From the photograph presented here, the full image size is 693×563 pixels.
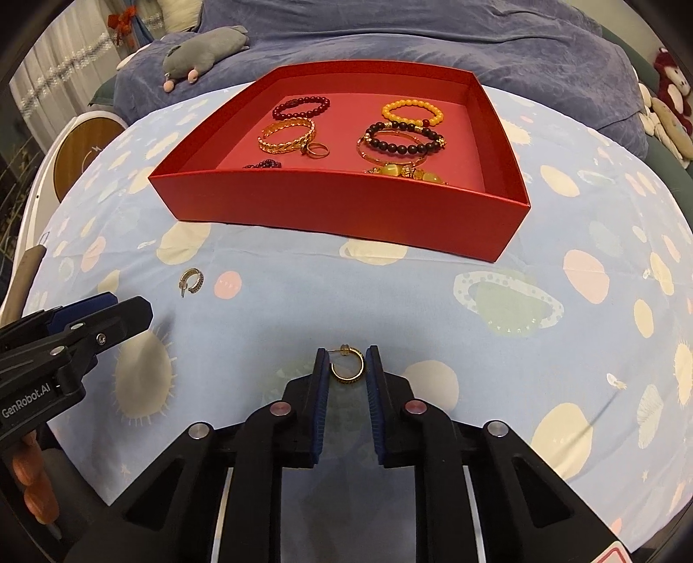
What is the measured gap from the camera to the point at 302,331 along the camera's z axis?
13.6 cm

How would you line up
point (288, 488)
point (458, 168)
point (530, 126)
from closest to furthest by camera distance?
point (288, 488) → point (458, 168) → point (530, 126)

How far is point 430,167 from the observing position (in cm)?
18.7

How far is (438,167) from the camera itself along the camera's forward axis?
186 mm

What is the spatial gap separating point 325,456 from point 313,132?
0.817 ft

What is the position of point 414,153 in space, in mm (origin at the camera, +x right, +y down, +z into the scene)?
(53, -109, 188)

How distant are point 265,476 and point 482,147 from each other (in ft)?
0.821

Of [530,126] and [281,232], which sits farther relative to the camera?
[530,126]

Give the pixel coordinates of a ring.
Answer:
[318,150]

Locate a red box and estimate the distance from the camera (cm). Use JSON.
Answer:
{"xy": [338, 208], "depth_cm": 13.8}

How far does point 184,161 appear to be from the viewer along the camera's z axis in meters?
0.173

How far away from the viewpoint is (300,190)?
13.2 cm

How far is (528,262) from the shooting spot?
14.3cm

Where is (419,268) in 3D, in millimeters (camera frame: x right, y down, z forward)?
(40, -13, 147)

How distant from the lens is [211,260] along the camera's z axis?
16.3 cm

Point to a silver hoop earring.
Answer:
[190, 279]

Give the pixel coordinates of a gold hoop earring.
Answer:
(347, 368)

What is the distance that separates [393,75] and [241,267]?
10.95 inches

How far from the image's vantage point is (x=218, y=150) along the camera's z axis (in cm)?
20.9

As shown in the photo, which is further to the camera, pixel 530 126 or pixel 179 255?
pixel 530 126

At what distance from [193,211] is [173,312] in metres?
0.076
